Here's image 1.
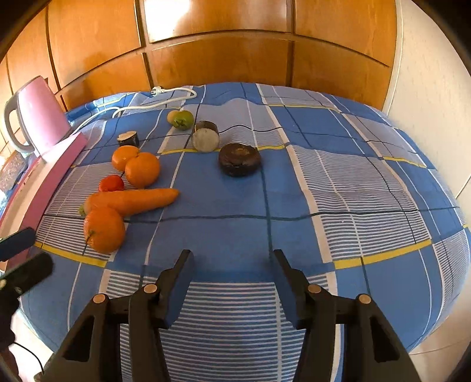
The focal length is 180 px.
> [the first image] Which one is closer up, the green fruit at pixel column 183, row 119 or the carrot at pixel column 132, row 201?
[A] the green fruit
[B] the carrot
B
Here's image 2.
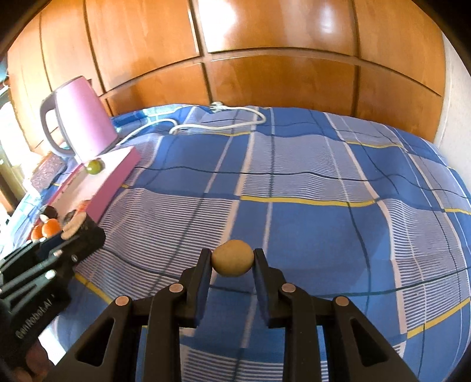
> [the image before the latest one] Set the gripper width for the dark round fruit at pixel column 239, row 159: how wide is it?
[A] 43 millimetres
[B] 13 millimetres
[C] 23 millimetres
A
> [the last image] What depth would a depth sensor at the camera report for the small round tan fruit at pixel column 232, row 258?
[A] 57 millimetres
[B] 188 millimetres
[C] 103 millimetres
C
